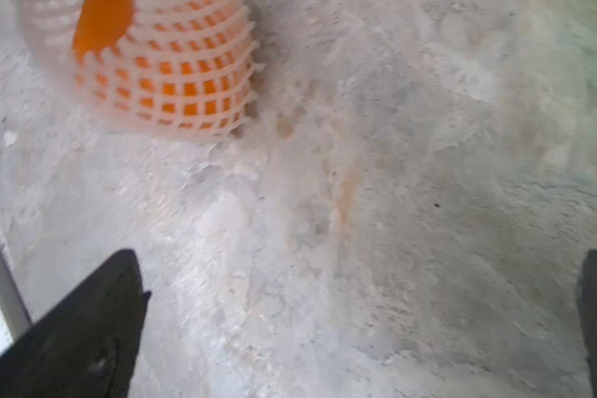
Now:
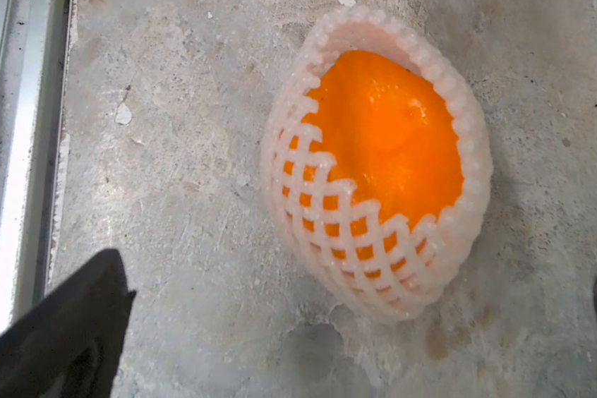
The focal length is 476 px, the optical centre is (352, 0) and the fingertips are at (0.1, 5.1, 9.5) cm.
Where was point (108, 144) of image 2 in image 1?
[9, 162]
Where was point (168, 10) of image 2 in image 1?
[6, 51]
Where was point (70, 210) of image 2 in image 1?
[4, 219]
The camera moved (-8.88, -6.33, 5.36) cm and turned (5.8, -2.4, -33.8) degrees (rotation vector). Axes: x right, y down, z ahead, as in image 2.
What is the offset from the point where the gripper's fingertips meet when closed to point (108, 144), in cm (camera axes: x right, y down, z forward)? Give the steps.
Same point in image 1: (9, 162)
Lens distortion: small
Without the rotation = (9, 162) rotated by (-5.8, 2.4, 33.8) degrees = (-13, -5)
Shift in y = -5 - 144 = -149 px
Pixels from centre = -5 - 0 = -5 px
Depth = (focal length · move down - pixels from centre · move ahead) / shift = (476 · (-6.33) - (-5) · 5.36) / (-149) = (-3013.08 - (-26.8)) / (-149) = -2986.28 / (-149) = 20.0 cm
Right of the camera ≈ -10.3 cm
Down from the camera ≈ 5.6 cm
From the fingertips = (right, down, depth) - fingertips = (-10.3, 5.6, 20.0) - (0.1, 5.1, 9.5) = (-10.4, 0.5, 10.5) cm
Between the fingers? no
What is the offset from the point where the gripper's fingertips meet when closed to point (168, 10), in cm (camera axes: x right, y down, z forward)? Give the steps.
Same point in image 1: (6, 51)
Lens distortion: small
Without the rotation = (6, 51) rotated by (-5.8, 2.4, 33.8) degrees = (52, -95)
Shift in x = 52 - 168 = -116 px
Pixels from centre = 52 - 352 = -300 px
Depth = (focal length · move right - pixels from centre · move ahead) / shift = (476 · (-8.88) - (-300) · 5.36) / (-116) = (-4226.88 - (-1608)) / (-116) = -2618.88 / (-116) = 22.6 cm
Right of the camera = (x - centre x) · depth / focal length = (168 - 352) · 22.6 / 476 = -8.7 cm
Down from the camera = (y - centre y) · depth / focal length = (10 - 0) · 22.6 / 476 = 0.5 cm
From the fingertips = (right, down, depth) - fingertips = (-8.7, 0.5, 22.6) - (0.1, 5.1, 9.5) = (-8.8, -4.6, 13.1) cm
Between the fingers? no
